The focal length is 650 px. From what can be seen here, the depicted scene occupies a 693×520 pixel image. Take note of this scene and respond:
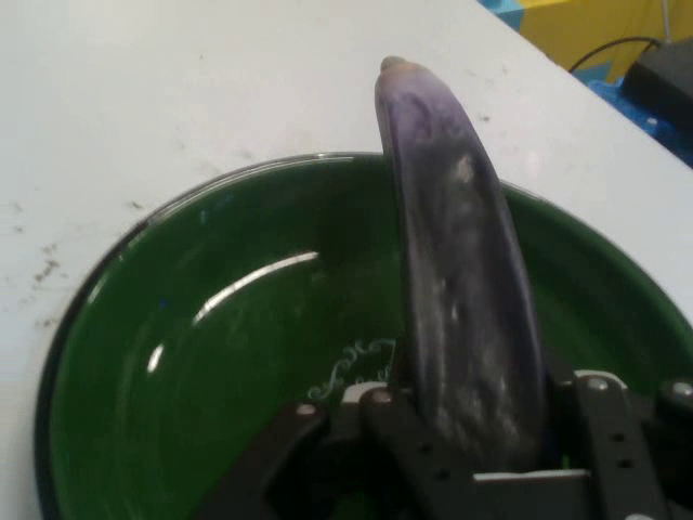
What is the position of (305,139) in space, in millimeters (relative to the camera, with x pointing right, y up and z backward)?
(-22, 64, -348)

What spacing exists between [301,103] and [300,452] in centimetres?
27.6

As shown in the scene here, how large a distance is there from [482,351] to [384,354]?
0.337ft

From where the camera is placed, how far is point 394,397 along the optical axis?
0.134 metres

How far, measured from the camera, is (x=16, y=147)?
1.028 ft

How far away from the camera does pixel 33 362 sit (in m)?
0.236

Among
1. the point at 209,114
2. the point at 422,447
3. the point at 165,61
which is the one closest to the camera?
the point at 422,447

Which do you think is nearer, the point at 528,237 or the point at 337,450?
the point at 337,450

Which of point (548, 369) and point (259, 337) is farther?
point (259, 337)

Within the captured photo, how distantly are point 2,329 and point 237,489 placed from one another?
171 millimetres

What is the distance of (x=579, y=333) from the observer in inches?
10.41

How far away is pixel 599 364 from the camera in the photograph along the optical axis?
25.6 cm

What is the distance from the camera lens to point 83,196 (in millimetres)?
296

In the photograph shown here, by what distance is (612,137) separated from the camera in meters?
0.387

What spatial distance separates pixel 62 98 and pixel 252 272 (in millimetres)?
161

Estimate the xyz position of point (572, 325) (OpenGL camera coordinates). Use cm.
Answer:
(9.1, -2.7, -26.7)

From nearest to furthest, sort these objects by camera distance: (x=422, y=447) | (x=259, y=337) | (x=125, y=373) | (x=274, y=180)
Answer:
(x=422, y=447) → (x=125, y=373) → (x=259, y=337) → (x=274, y=180)

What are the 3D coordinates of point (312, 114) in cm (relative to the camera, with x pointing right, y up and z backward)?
(-1.9, 8.1, -36.5)

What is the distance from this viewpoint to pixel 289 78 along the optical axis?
0.387m

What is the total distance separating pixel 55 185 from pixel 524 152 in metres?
0.241

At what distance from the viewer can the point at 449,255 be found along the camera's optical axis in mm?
164

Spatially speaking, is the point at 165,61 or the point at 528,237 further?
the point at 165,61

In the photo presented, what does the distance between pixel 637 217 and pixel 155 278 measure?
9.50 inches
